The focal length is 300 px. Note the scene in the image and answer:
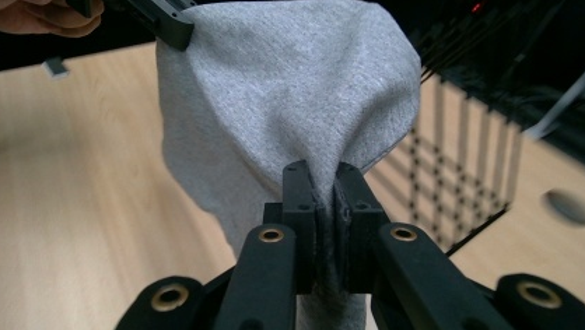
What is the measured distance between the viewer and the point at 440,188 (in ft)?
1.125

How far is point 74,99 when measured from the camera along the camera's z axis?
38.7cm

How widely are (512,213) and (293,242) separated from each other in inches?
14.03

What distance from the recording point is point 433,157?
37.5cm

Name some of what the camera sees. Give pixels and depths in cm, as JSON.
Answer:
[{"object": "garment", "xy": [276, 108], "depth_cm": 14.6}]

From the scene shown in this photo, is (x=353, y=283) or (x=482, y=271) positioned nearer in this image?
(x=353, y=283)

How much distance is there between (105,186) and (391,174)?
1.005 feet

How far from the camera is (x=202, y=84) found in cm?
17.0

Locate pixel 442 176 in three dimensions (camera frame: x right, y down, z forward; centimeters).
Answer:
(17.6, 1.4, 35.4)

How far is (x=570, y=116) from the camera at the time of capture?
1580mm

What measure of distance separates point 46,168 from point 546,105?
2.081m

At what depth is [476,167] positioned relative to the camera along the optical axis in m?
0.370

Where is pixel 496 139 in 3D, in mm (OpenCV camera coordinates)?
(276, -35, 410)

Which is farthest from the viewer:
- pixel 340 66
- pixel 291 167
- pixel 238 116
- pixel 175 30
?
pixel 175 30

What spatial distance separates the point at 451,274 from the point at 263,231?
0.040m

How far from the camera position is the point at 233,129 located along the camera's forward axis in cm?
15.1

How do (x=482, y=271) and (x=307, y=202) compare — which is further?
(x=482, y=271)

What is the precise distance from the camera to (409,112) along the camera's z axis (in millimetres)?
131
